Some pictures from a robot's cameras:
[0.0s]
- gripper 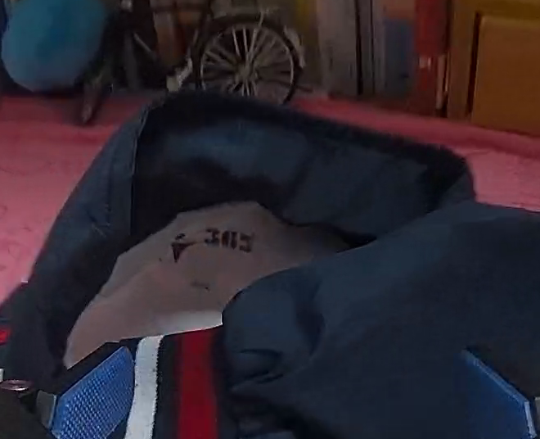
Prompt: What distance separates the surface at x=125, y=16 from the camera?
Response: Close to 390 mm.

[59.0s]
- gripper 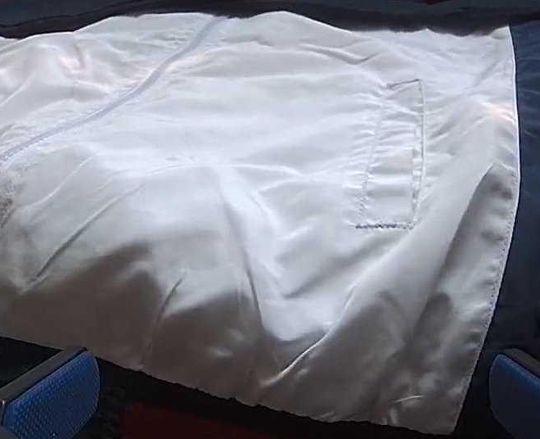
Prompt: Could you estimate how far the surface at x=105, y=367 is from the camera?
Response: That's 178 mm.

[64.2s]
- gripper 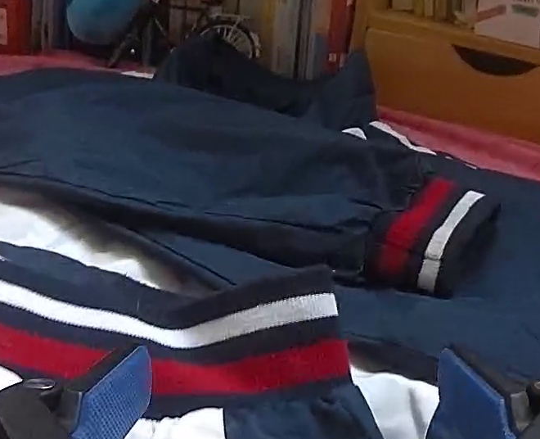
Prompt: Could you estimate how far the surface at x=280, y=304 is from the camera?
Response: The surface at x=280, y=304 sits about 211 mm away.

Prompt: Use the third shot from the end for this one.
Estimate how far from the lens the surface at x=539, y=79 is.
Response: Depth: 304 mm.

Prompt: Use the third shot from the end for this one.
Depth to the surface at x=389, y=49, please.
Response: It's about 353 mm away.

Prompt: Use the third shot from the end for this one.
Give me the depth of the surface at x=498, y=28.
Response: 298 mm or so.

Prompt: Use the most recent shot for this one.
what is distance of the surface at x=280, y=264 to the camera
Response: I'd say 278 mm.

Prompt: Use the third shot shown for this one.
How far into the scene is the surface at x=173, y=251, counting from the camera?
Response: About 278 mm from the camera.

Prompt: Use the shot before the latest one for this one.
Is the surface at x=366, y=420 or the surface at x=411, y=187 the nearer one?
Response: the surface at x=366, y=420

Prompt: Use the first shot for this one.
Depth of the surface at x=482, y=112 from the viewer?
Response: Approximately 326 mm.

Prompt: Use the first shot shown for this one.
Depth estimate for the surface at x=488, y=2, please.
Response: Somewhere near 301 mm.

